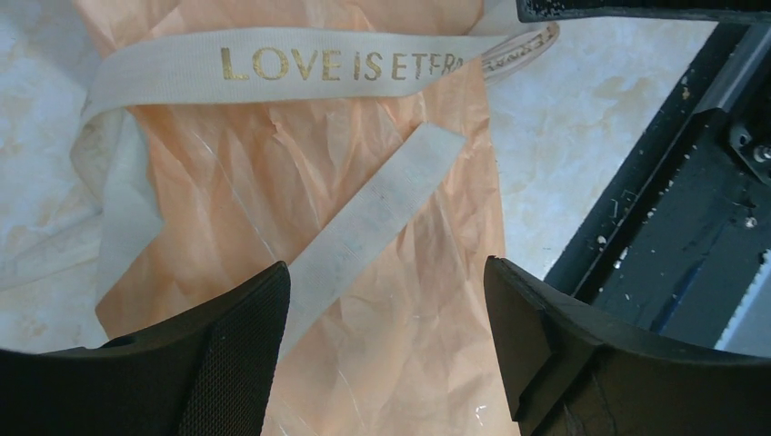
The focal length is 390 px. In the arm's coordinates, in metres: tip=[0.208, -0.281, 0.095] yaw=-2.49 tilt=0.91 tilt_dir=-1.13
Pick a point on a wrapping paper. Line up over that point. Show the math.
Wrapping paper: at (261, 167)
Going straight down, the gripper lands at: (377, 262)
Error right in the picture ≈ -0.049 m
Error up in the picture ≈ 0.039 m
Picture right, in the arm's axes = (cos(yaw), sin(yaw)) = (cos(-2.49), sin(-2.49)) = (-0.795, -0.606)
Picture up, in the arm's axes = (-sin(yaw), cos(yaw)) = (0.606, -0.795)
Move = error right · picture right + error up · picture up = -0.049 · (-0.795, -0.606) + 0.039 · (0.606, -0.795) = (0.063, -0.001) m
Goal = tip + move = (0.208, -0.281) + (0.063, -0.001) = (0.271, -0.282) m
Distance to move = √(0.063² + (-0.001)²) = 0.063 m
Already lined up (within 0.02 m)? 0.063 ≥ 0.02, so no
